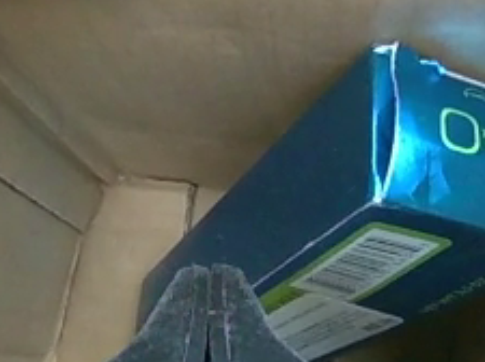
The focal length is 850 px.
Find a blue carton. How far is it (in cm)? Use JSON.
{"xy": [391, 216], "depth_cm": 17.2}
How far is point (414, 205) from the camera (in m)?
0.169
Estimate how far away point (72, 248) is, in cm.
34.6
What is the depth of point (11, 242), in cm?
28.9
